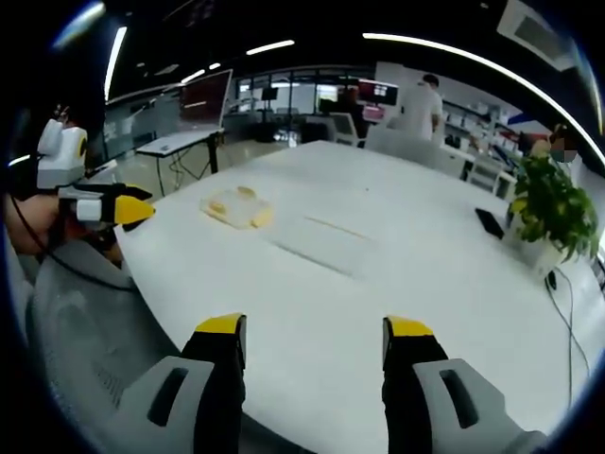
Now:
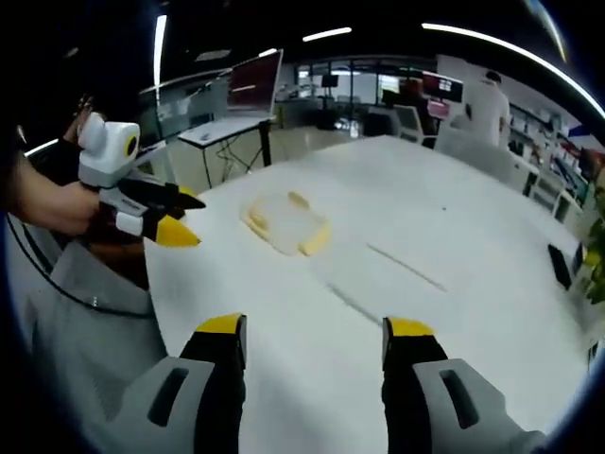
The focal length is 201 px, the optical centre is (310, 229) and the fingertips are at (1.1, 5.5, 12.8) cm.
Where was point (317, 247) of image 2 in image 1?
[265, 221]
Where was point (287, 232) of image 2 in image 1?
[240, 213]
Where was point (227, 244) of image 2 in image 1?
[192, 228]
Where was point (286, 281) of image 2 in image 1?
[243, 245]
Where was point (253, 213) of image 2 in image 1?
[213, 202]
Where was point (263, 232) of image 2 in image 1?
[221, 215]
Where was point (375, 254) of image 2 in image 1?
[313, 223]
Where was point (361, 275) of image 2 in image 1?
[302, 236]
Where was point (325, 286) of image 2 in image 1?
[273, 244]
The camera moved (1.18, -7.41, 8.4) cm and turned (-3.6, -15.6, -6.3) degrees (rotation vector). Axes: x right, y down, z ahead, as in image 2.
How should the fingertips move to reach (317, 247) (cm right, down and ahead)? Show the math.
In image 1: (265, 221)
Lens distortion: small
Corrected for the turn = (265, 221) rotated by (3.6, 15.6, 6.3) degrees = (322, 207)
Parallax in y = 207 - 247 = -40 px
Pixels from centre = 207 - 229 = -22 px
Depth = (focal length × move down - pixels from centre × move ahead) / parallax = (201 × (-7.41) - (-22) × 8.4) / (-40) = (-1489.41 - (-184.8)) / (-40) = -1304.61 / (-40) = 32.6 cm
Right of the camera = (x - centre x) × depth / focal length = (317 - 310) × 32.6 / 201 = 1.1 cm
Down from the camera = (y - centre y) × depth / focal length = (247 - 229) × 32.6 / 201 = 2.9 cm
From the fingertips = (right, down, depth) - fingertips = (1.1, 2.9, 32.6) - (1.1, 5.5, 12.8) = (0.0, -2.6, 19.8) cm
Would the fingertips close on that exact spot? no
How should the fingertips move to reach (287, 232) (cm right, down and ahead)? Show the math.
In image 1: (240, 213)
Lens distortion: small
Corrected for the turn = (240, 213) rotated by (3.6, 15.6, 6.3) degrees = (300, 197)
Parallax in y = 197 - 232 = -35 px
Pixels from centre = 197 - 229 = -32 px
Depth = (focal length × move down - pixels from centre × move ahead) / parallax = (201 × (-7.41) - (-32) × 8.4) / (-35) = (-1489.41 - (-268.8)) / (-35) = -1220.61 / (-35) = 34.9 cm
Right of the camera ≈ -3.9 cm
Down from the camera ≈ 0.4 cm
From the fingertips = (right, down, depth) - fingertips = (-3.9, 0.4, 34.9) - (1.1, 5.5, 12.8) = (-5.0, -5.1, 22.1) cm
Would the fingertips close on that exact spot? no
